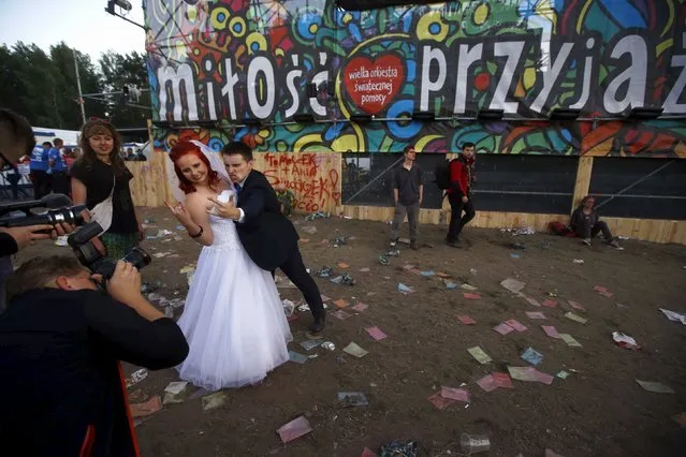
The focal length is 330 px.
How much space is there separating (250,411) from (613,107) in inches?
374

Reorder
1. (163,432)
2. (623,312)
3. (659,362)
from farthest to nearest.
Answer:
(623,312) > (659,362) > (163,432)

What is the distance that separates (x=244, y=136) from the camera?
1006cm

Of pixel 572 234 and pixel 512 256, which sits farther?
pixel 572 234

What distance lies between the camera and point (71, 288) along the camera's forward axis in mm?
1178

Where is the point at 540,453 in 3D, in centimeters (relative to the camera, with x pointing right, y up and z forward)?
(136, -154, 225)

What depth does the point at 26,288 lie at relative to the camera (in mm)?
1135

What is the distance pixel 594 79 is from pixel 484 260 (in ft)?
17.1

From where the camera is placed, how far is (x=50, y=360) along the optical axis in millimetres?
1009

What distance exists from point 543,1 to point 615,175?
436 cm

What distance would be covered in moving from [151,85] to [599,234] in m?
13.7

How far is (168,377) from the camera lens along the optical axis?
9.64ft

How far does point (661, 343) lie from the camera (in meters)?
3.60

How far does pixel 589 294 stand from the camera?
4762mm

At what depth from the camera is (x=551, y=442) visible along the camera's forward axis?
233 centimetres

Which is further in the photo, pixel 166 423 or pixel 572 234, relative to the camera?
pixel 572 234

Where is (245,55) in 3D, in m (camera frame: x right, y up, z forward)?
(-2.84, 5.04, 9.52)

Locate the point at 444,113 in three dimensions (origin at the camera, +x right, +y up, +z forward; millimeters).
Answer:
(2602, 2944, 8359)

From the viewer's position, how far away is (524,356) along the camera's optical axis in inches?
130

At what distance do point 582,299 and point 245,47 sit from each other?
10.1 meters

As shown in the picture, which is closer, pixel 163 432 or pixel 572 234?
pixel 163 432

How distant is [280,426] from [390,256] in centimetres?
417

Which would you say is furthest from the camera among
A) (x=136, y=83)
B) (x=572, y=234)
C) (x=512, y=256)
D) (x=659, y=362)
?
(x=136, y=83)
